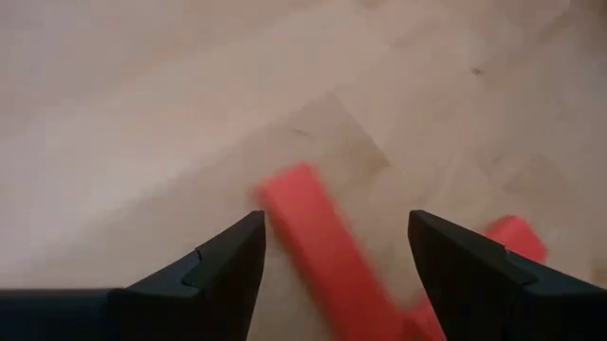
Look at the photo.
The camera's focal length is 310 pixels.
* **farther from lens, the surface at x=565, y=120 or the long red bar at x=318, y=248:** The surface at x=565, y=120
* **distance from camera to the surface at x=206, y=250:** 3 inches
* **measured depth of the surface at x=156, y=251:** 4 inches
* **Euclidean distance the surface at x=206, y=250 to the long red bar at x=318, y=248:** 2 inches
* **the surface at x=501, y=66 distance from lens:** 8 inches
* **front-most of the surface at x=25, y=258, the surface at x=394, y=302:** The surface at x=25, y=258
